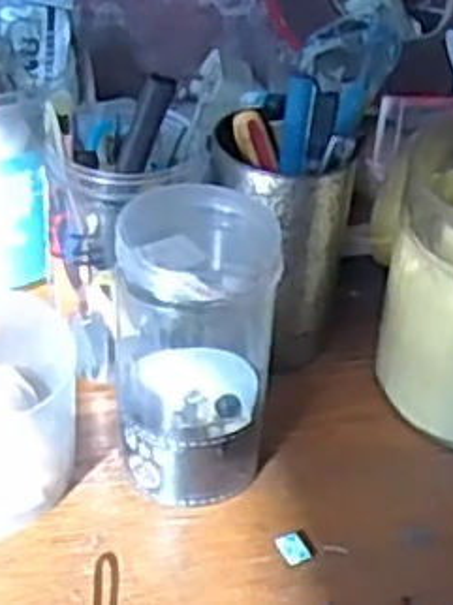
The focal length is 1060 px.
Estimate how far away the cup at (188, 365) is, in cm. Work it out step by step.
Endpoints: (198, 183), (198, 506)
Physical size: about 13.6 cm
Apparent size = 506 - 183 = 323 px
Depth = focal length * physical size / apparent size = 1060 * 13.6 / 323 = 44.6 cm
